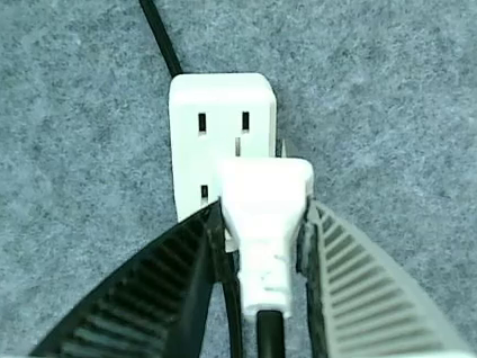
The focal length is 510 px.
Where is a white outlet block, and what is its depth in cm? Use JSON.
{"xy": [219, 124], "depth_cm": 14.3}
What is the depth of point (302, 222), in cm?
12.5
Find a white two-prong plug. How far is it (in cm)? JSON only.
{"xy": [266, 213], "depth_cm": 12.3}
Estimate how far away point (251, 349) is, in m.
0.187
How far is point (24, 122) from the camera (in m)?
0.167
